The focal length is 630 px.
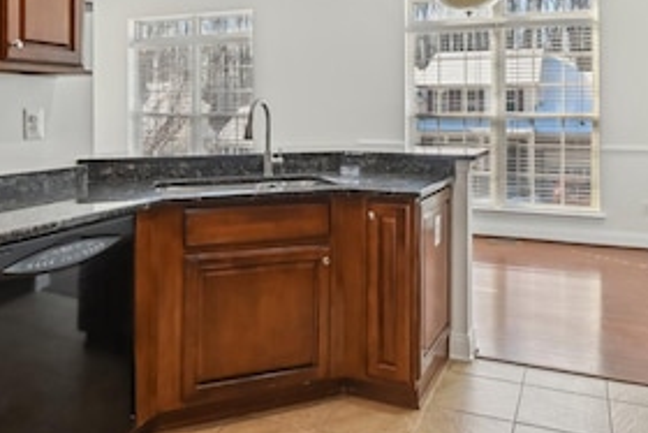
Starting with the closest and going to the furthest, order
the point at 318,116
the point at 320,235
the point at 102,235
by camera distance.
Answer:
the point at 102,235 < the point at 320,235 < the point at 318,116

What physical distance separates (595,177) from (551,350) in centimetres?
284

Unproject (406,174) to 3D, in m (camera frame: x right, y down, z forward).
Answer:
(0.40, -0.22, 3.06)

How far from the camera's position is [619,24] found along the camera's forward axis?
5.35 meters

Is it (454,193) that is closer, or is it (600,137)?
(454,193)

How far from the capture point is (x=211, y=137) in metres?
7.58

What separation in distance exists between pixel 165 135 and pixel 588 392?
614 centimetres

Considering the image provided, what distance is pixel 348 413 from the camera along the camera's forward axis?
2768 millimetres

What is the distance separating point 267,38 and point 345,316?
4.81 meters

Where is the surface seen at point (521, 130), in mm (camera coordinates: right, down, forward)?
(1908, -857, 5973)

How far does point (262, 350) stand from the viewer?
8.79 ft

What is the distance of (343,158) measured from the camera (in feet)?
10.6

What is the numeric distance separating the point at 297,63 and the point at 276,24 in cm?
52

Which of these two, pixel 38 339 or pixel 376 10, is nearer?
pixel 38 339

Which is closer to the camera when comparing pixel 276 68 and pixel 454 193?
pixel 454 193

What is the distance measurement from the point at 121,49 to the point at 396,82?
3.77m

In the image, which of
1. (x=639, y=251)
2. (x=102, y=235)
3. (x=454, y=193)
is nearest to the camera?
(x=102, y=235)

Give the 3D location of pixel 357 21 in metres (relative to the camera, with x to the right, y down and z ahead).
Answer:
(0.36, -2.08, 6.39)

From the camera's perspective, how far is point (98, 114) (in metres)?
8.09

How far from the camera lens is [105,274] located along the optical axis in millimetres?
2171

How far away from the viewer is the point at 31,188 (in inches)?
99.7

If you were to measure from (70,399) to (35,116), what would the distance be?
3.73ft

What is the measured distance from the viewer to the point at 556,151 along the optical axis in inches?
231
